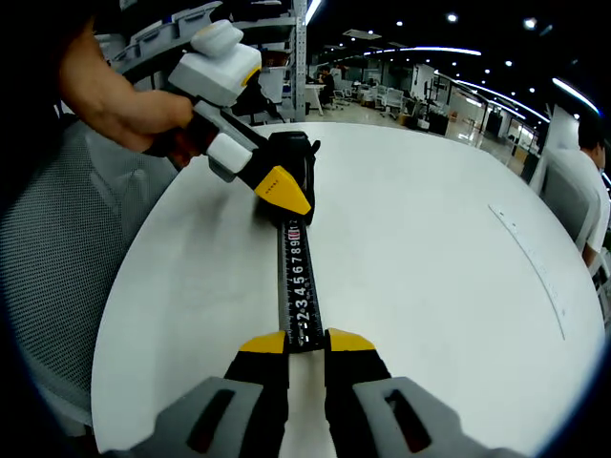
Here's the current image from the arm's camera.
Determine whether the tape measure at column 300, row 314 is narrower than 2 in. Yes.
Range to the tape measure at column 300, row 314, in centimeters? 12.4
